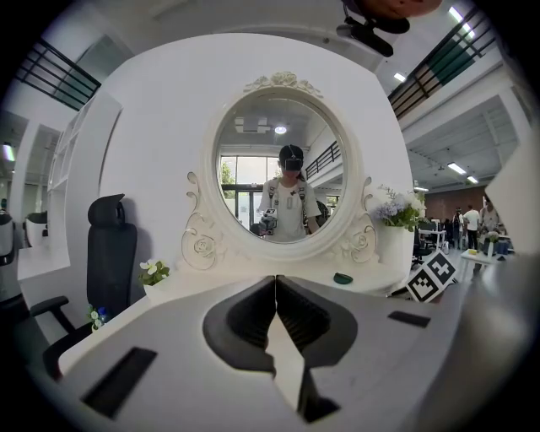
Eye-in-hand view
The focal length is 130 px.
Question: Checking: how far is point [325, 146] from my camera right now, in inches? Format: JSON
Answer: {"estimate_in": 16.3}

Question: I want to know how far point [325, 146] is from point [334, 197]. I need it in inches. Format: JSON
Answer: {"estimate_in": 7.5}

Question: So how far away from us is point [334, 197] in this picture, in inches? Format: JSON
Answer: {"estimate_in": 15.9}

